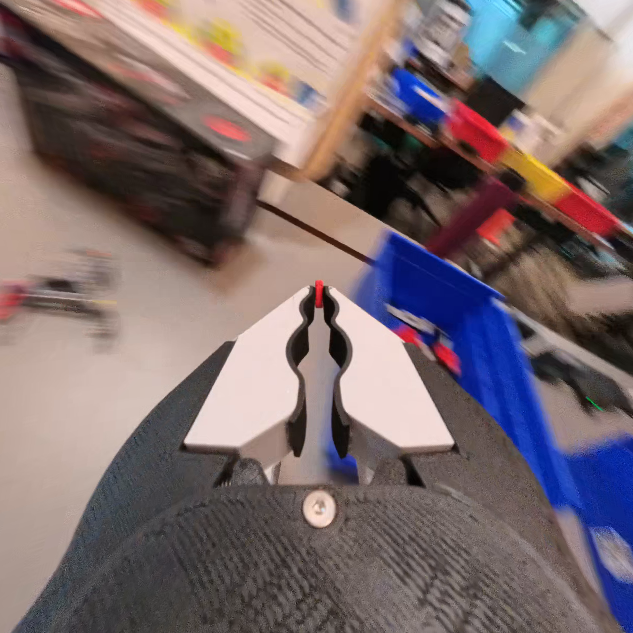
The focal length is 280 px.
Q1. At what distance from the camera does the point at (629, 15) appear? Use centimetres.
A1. That's 402.8cm.

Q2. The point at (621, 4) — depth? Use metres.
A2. Looks like 3.966m.

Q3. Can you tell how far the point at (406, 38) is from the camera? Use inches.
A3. The camera is 54.4in from the point at (406, 38).

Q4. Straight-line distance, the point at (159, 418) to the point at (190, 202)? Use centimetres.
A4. approx 27.7cm

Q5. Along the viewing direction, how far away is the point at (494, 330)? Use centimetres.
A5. 39.6cm or so.

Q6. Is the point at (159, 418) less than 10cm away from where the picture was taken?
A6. yes

